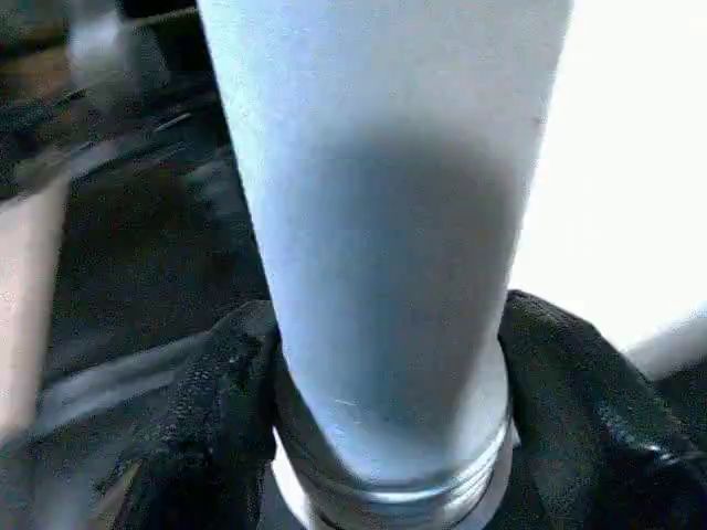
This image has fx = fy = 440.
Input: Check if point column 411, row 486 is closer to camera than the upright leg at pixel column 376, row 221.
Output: nope
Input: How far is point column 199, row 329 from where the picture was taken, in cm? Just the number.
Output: 18.4
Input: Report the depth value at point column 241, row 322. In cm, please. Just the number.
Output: 8.3
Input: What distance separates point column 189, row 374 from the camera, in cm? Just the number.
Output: 7.1
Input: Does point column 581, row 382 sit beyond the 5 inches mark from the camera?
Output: nope
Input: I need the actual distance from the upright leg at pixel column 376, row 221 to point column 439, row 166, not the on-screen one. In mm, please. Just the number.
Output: 10
